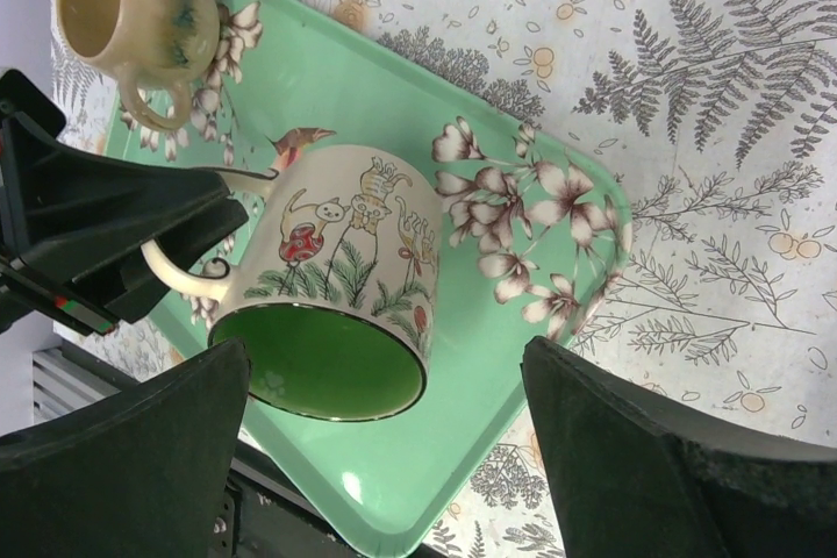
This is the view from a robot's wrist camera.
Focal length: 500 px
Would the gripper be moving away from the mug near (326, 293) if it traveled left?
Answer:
No
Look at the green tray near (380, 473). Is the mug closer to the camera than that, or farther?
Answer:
Closer
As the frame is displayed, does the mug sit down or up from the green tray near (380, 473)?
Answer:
Up
